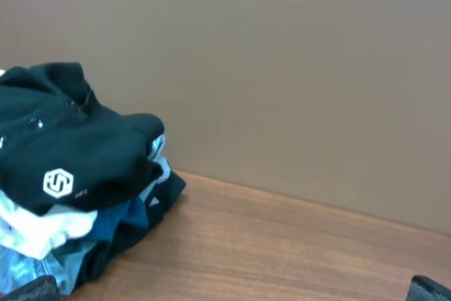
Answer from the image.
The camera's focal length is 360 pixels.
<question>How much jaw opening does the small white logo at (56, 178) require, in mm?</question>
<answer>Around 22 millimeters</answer>
